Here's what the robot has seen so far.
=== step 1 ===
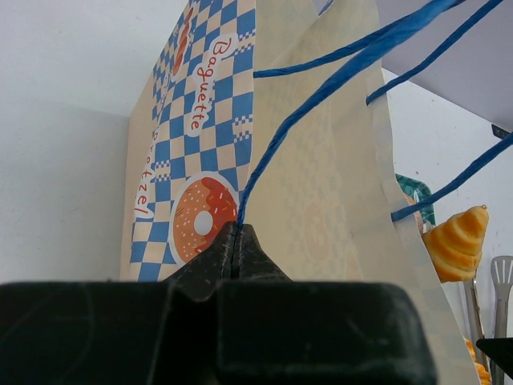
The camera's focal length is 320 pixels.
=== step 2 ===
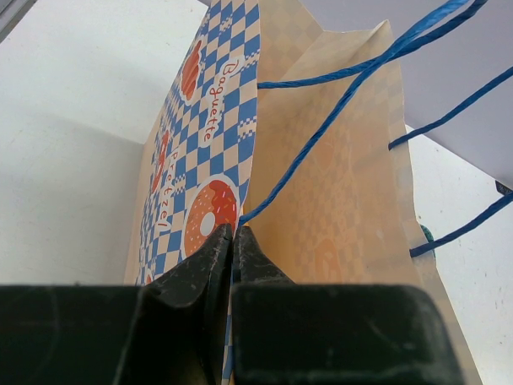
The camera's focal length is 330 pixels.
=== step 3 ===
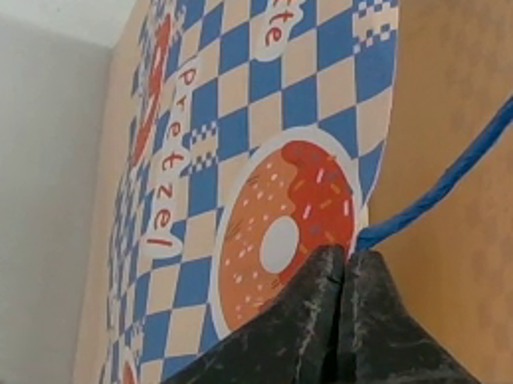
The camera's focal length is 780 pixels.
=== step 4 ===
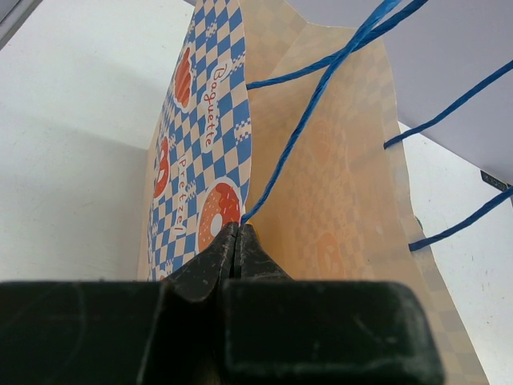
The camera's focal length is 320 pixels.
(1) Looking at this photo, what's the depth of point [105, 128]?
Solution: About 41.9 centimeters
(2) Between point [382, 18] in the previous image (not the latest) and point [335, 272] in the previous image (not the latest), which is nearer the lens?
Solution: Point [335, 272] in the previous image (not the latest)
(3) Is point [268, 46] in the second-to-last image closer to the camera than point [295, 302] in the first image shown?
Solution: Nope
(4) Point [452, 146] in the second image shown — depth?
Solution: About 77.9 centimeters
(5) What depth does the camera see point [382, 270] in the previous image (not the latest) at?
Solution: About 13.0 centimeters
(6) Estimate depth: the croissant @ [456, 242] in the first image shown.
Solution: About 43.3 centimeters
